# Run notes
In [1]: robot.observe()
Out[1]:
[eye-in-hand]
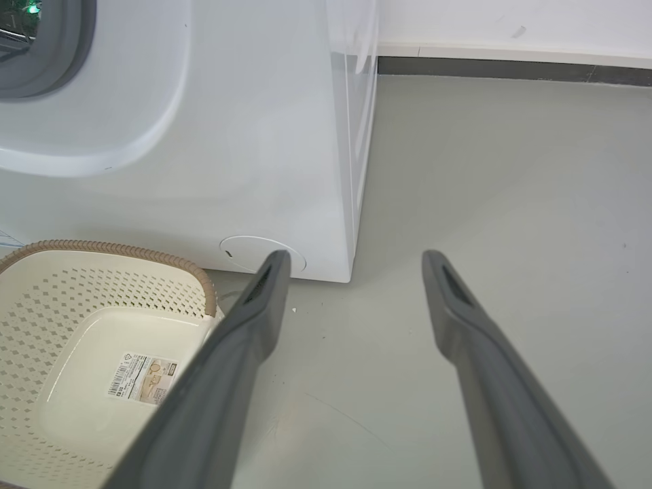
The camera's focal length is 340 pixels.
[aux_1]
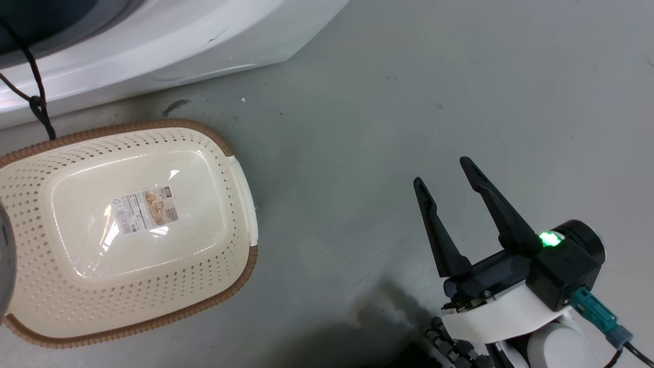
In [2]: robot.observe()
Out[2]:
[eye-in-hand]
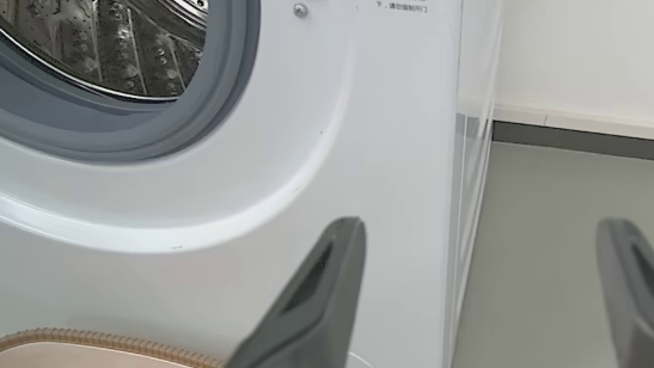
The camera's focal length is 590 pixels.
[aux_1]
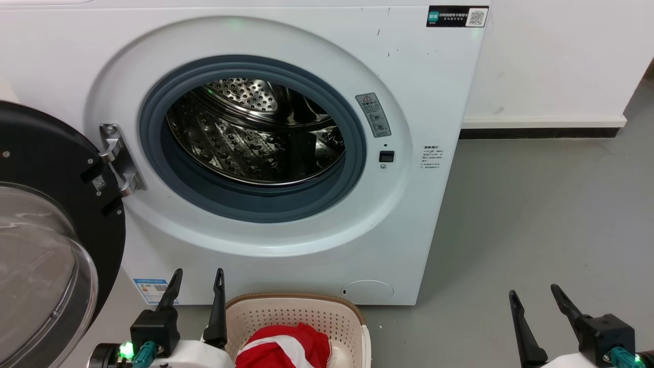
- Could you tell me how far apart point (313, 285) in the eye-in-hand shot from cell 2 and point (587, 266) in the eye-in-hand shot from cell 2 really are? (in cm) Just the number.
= 78.7
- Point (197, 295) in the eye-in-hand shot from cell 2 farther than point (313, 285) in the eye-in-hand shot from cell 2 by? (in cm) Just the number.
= 47.8
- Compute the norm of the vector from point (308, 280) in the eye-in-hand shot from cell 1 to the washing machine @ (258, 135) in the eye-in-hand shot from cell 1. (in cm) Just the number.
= 26.2
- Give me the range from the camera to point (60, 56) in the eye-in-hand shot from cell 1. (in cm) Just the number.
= 25.8
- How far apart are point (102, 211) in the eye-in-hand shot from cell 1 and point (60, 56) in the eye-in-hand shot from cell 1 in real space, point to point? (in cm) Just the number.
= 19.8
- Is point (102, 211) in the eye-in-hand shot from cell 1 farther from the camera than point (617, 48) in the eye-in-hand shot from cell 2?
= no
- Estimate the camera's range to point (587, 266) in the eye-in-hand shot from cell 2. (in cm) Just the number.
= 78.5
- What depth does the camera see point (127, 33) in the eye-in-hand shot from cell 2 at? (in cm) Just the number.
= 83.6
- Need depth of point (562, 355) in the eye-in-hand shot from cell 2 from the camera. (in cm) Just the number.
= 67.5
